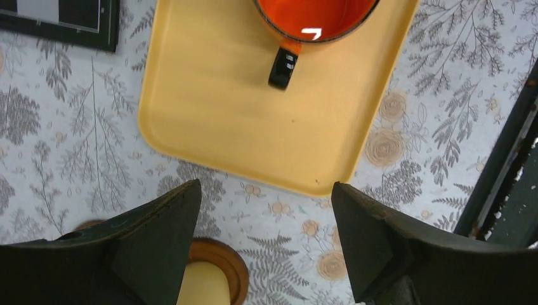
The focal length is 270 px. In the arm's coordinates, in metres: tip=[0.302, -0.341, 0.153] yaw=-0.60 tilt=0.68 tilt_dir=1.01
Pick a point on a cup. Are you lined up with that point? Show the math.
Cup: at (307, 21)
Going straight down, the gripper lands at: (272, 148)
Offset right in the picture ≈ 0.031 m
Offset up in the picture ≈ 0.119 m
Picture right, in the arm's axes = (cos(yaw), sin(yaw)) = (cos(-0.60), sin(-0.60)) = (0.825, -0.565)
Picture up, in the arm's axes = (-sin(yaw), cos(yaw)) = (0.565, 0.825)
Move = offset right × picture right + offset up × picture up = 0.031 × (0.825, -0.565) + 0.119 × (0.565, 0.825) = (0.093, 0.081) m
New position = tip + move = (0.302, -0.341) + (0.093, 0.081) = (0.395, -0.260) m
Distance to move = √(0.093² + 0.081²) = 0.123 m
Lined up (within 0.02 m)? 0.123 ≥ 0.02, so no
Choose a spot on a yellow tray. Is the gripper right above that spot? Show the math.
Yellow tray: at (281, 138)
Going straight down, the gripper lands at: (272, 148)
Offset right in the picture ≈ 0.008 m
Offset up in the picture ≈ 0.011 m
Picture right, in the arm's axes = (cos(yaw), sin(yaw)) = (cos(-0.60), sin(-0.60)) = (0.825, -0.565)
Picture up, in the arm's axes = (-sin(yaw), cos(yaw)) = (0.565, 0.825)
Move = offset right × picture right + offset up × picture up = 0.008 × (0.825, -0.565) + 0.011 × (0.565, 0.825) = (0.013, 0.005) m
New position = tip + move = (0.302, -0.341) + (0.013, 0.005) = (0.315, -0.336) m
Distance to move = √(0.013² + 0.005²) = 0.014 m
Lined up (within 0.02 m)? 0.014 < 0.02, so yes
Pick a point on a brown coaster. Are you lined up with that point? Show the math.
Brown coaster: at (210, 251)
Going straight down, the gripper lands at: (272, 148)
Offset right in the picture ≈ -0.069 m
Offset up in the picture ≈ -0.116 m
Picture right, in the arm's axes = (cos(yaw), sin(yaw)) = (cos(-0.60), sin(-0.60)) = (0.825, -0.565)
Picture up, in the arm's axes = (-sin(yaw), cos(yaw)) = (0.565, 0.825)
Move = offset right × picture right + offset up × picture up = -0.069 × (0.825, -0.565) + (-0.116) × (0.565, 0.825) = (-0.122, -0.057) m
New position = tip + move = (0.302, -0.341) + (-0.122, -0.057) = (0.180, -0.398) m
Distance to move = √((-0.122)² + (-0.057)²) = 0.135 m
Lined up (within 0.02 m)? 0.135 ≥ 0.02, so no
